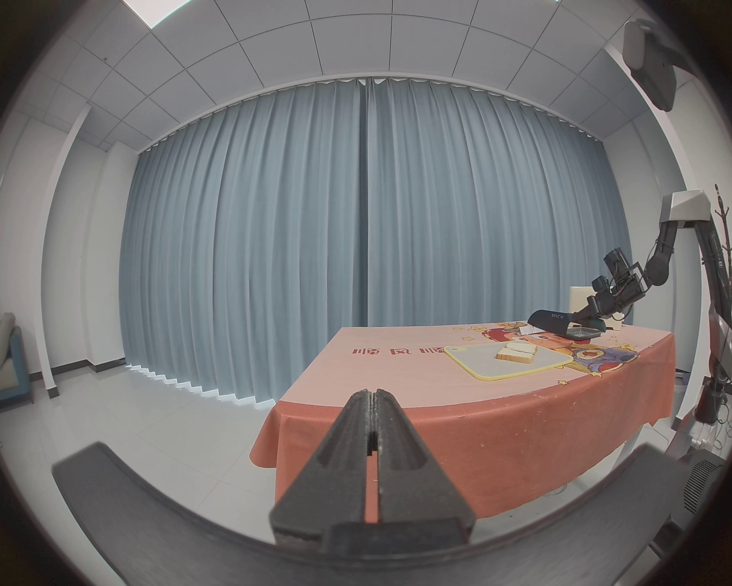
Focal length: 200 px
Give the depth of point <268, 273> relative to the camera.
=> ~44.1 in.
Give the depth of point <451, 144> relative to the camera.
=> ~40.8 in.
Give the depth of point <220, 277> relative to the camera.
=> ~45.2 in.
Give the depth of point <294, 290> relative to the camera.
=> ~44.2 in.
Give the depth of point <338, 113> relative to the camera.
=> ~42.0 in.
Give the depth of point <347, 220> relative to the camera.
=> ~43.4 in.
